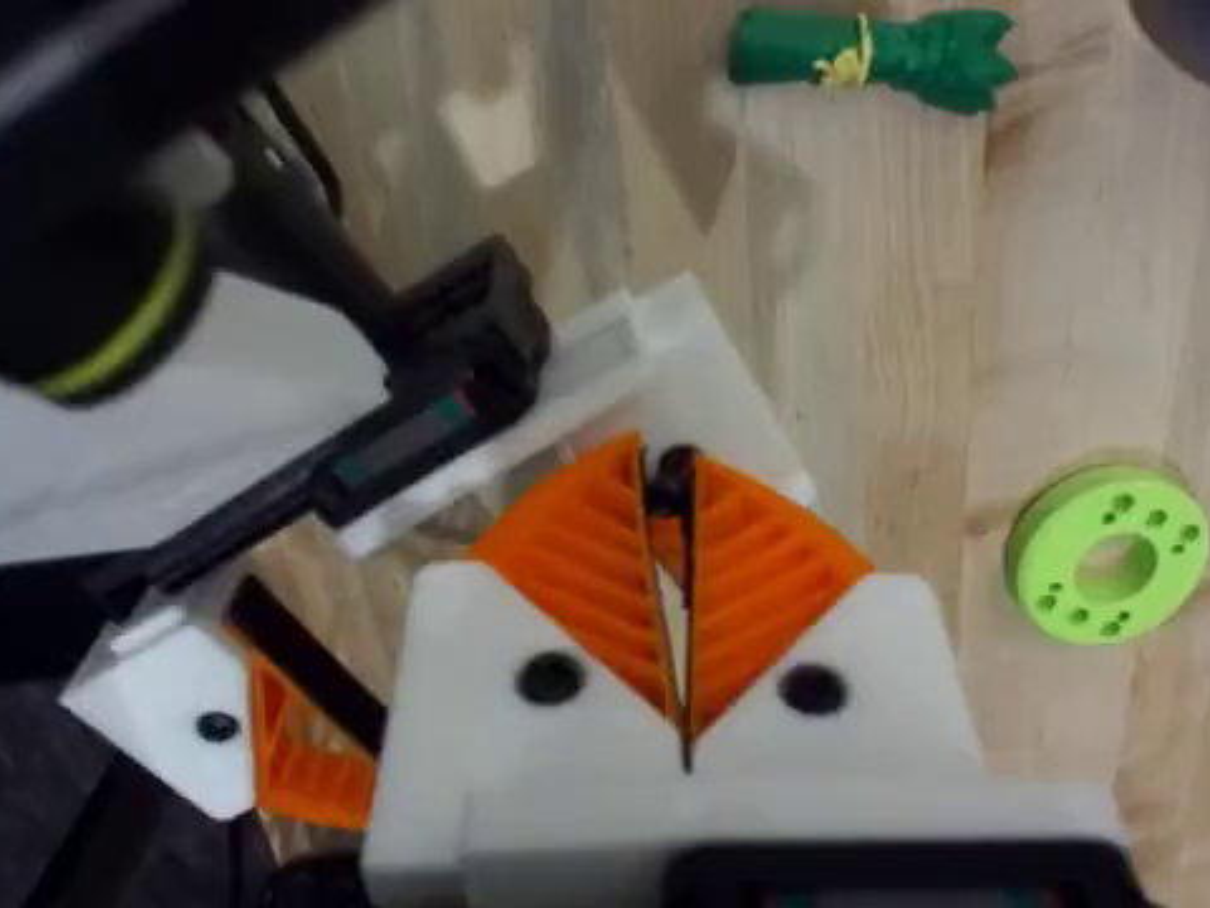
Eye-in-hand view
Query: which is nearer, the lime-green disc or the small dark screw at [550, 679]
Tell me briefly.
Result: The small dark screw, by the look of it.
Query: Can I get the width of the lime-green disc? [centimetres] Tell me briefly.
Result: The lime-green disc: about 8.8 centimetres.
